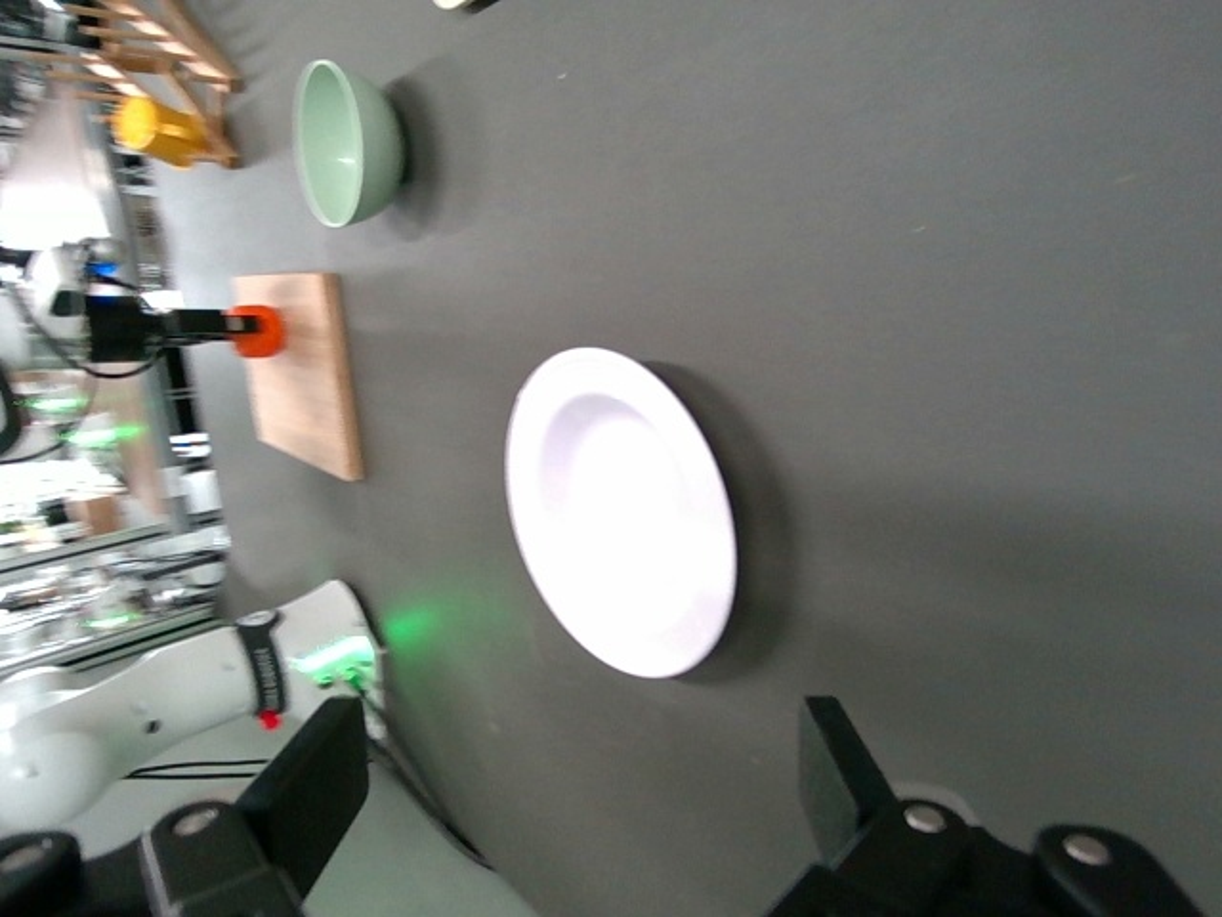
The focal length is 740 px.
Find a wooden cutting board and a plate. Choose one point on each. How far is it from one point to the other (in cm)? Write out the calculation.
Wooden cutting board: pixel (302, 405), depth ≈ 94.3 cm
Plate: pixel (621, 516), depth ≈ 50.9 cm
Gap in the image plane ≈ 42.0 cm
Depth gap = 94.3 - 50.9 = 43.4 cm
Straight-line distance = √(gap in the image plane² + depth gap²) = √(42.0² + 43.4²) = 60.4 cm
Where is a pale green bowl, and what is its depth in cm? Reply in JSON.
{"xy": [354, 109], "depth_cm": 58.6}
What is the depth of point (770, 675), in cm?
44.5
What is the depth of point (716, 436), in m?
0.44
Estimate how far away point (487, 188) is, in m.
0.56
